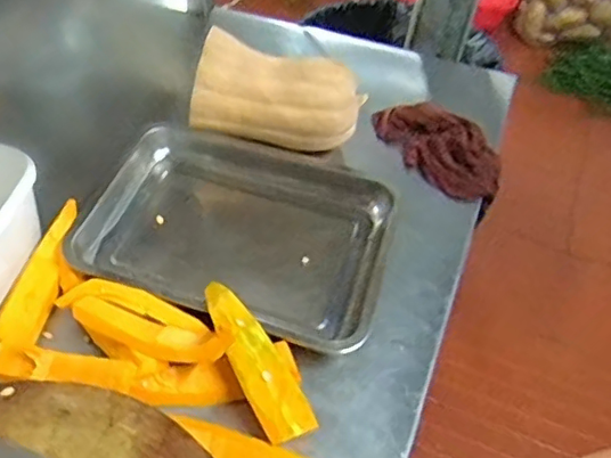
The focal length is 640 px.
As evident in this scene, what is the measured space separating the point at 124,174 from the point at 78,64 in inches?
10.83

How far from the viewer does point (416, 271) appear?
76.5 cm

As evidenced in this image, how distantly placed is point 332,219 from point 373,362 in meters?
0.223

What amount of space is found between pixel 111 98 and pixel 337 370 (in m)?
0.631

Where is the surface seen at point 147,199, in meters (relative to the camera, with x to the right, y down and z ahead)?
(-0.211, -0.039, 0.832)

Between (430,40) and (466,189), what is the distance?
419 millimetres

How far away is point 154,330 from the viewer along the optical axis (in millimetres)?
635

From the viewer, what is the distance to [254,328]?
63.2 centimetres

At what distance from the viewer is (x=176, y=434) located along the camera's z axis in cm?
51.9

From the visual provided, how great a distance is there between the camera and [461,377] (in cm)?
170.9

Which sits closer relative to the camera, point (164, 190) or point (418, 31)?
point (164, 190)

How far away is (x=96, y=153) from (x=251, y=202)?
352 millimetres

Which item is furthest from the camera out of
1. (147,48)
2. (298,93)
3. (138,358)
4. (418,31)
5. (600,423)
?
(600,423)

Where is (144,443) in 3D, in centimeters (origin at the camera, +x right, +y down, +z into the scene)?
(-13.2, 17.5, 51.1)

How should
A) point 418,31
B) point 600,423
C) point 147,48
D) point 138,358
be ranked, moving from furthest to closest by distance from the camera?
point 600,423
point 418,31
point 147,48
point 138,358

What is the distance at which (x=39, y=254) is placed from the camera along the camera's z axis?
2.374 feet

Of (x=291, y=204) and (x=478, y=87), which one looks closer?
(x=291, y=204)

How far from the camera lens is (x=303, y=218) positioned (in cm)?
83.8

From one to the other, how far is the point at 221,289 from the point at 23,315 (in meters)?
0.214

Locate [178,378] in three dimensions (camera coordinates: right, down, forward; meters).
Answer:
(-0.130, 0.152, 0.642)

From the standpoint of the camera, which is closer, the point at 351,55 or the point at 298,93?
the point at 298,93

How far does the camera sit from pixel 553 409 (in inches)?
64.26

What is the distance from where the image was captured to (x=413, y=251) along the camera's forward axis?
781 millimetres
